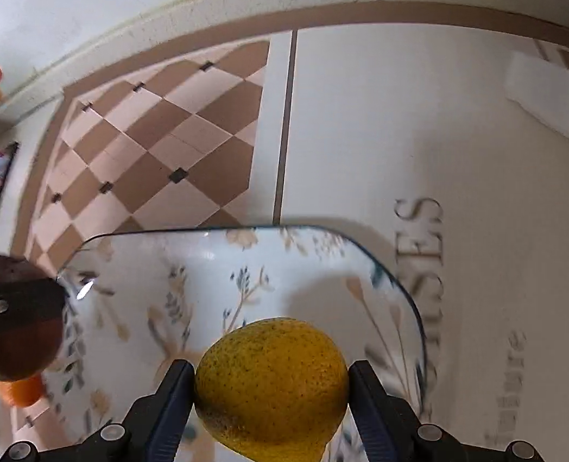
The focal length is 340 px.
Input: Camera distance of the point at 495,167?
[A] 31.9cm
[B] 18.5cm
Output: [B] 18.5cm
Input: What's the distance from my viewpoint to the point at 372,299?
[A] 16.4cm
[B] 9.7cm
Output: [A] 16.4cm
Input: Give me the depth of the point at 114,265.
[A] 12.1cm
[B] 22.7cm
Output: [B] 22.7cm
Input: The point at 372,299 is how far from the point at 114,265?
[A] 18.3cm
[B] 9.6cm
Output: [A] 18.3cm
